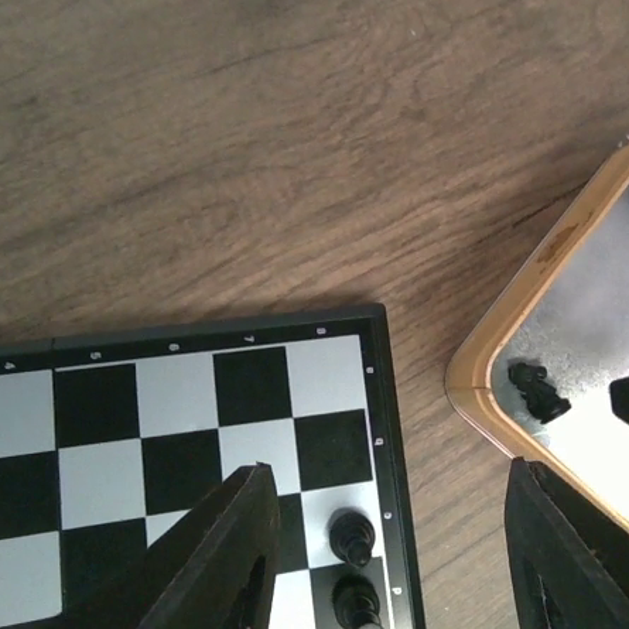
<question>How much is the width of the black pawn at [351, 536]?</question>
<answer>Approx. 20 millimetres</answer>
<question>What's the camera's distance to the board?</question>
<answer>Approx. 225 millimetres</answer>
